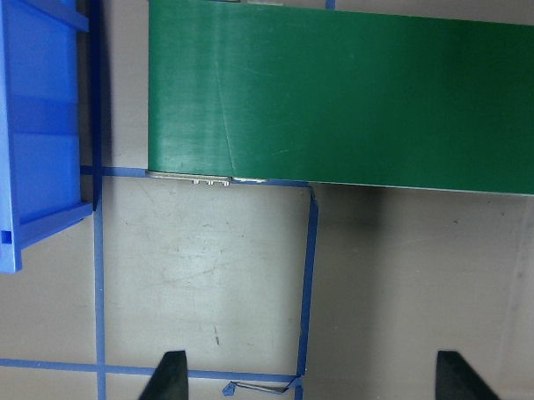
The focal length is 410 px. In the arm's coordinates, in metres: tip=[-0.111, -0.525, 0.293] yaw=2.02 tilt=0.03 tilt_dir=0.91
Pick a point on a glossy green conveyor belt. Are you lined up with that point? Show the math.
Glossy green conveyor belt: at (265, 91)
Going straight down, the gripper lands at: (293, 226)
Gap right in the image ≈ -0.026 m
Gap up in the image ≈ 0.137 m
Image right, in the arm's axes = (cos(yaw), sin(yaw)) = (cos(2.02), sin(2.02)) = (-0.434, 0.901)
Image up, in the arm's axes = (-sin(yaw), cos(yaw)) = (-0.901, -0.434)
Move = gap right · image right + gap up · image up = -0.026 · (-0.434, 0.901) + 0.137 · (-0.901, -0.434) = (-0.112, -0.083) m
Target = tip + move = (-0.111, -0.525) + (-0.112, -0.083) = (-0.223, -0.608) m
Length of the move = √((-0.112)² + (-0.083)²) = 0.139 m
Lined up (within 0.02 m)? 0.139 ≥ 0.02, so no
